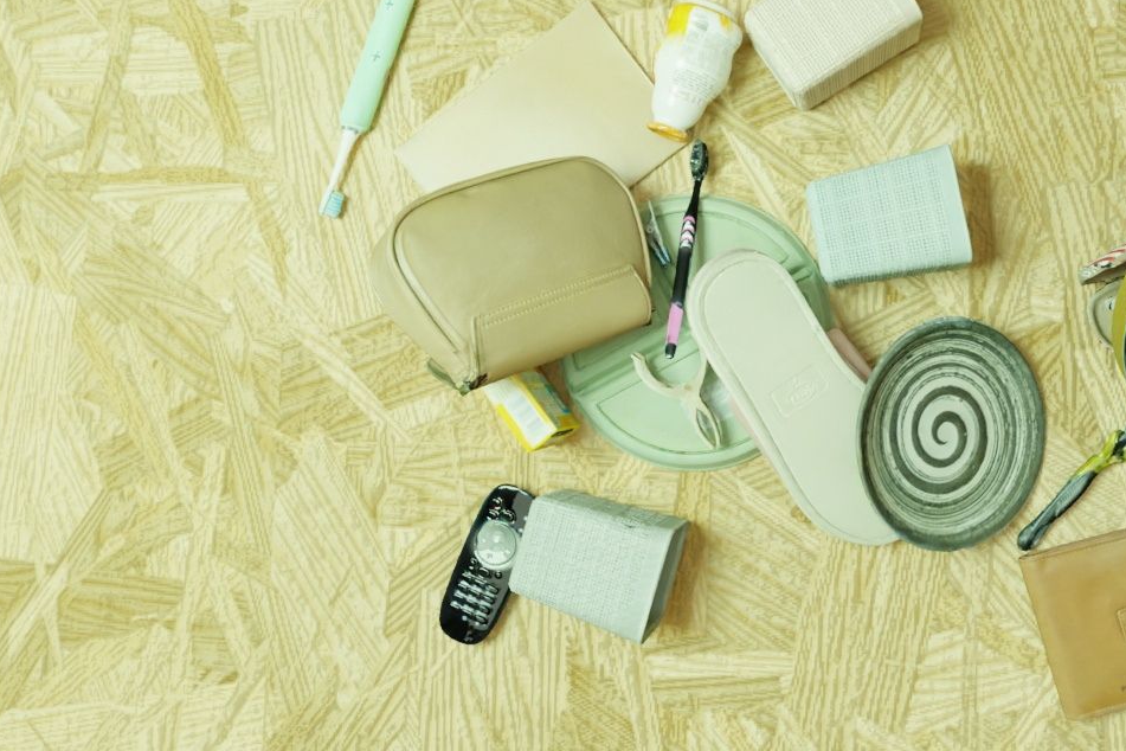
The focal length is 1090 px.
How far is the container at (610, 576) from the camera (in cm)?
85.6
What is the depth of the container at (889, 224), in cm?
84.0
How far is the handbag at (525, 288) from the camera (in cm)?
80.9
